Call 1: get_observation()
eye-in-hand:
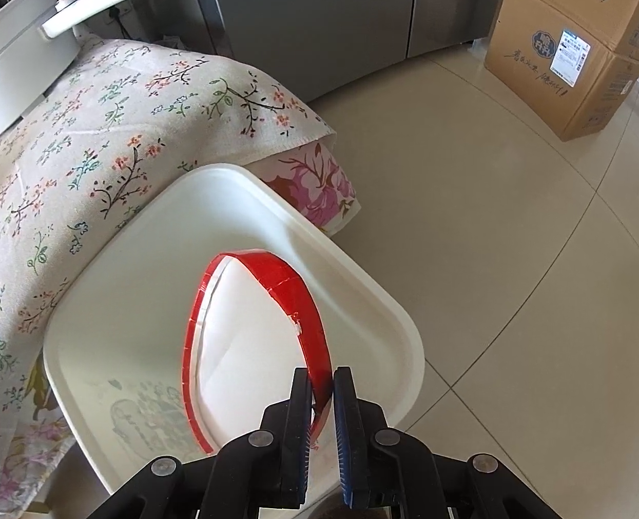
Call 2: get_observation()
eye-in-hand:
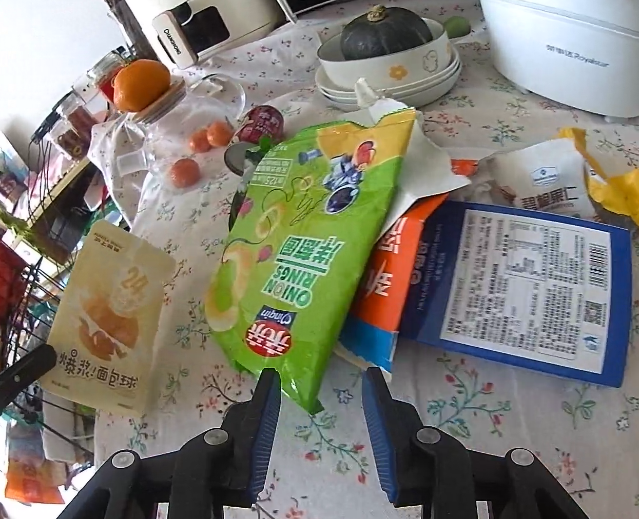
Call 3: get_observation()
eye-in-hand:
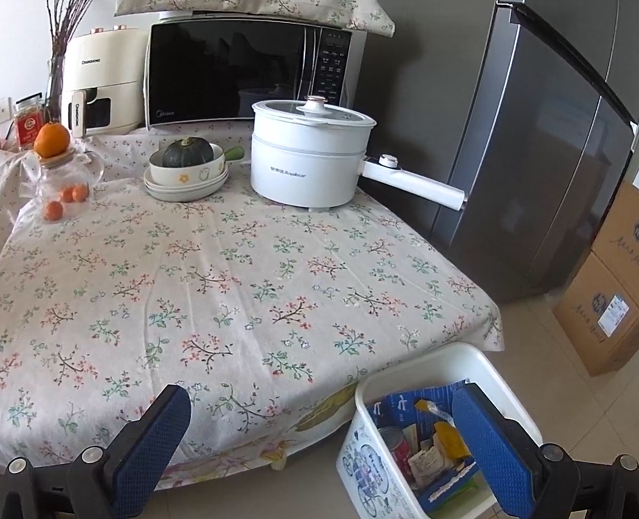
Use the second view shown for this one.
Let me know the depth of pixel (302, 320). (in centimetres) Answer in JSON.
{"result_cm": 15.6}
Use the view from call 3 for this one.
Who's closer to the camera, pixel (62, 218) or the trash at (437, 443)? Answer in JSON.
{"result": "trash at (437, 443)"}
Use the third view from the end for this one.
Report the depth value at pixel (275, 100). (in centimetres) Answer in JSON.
{"result_cm": 22.0}
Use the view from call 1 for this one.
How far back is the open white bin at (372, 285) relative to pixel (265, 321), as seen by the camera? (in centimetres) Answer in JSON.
{"result_cm": 2.9}
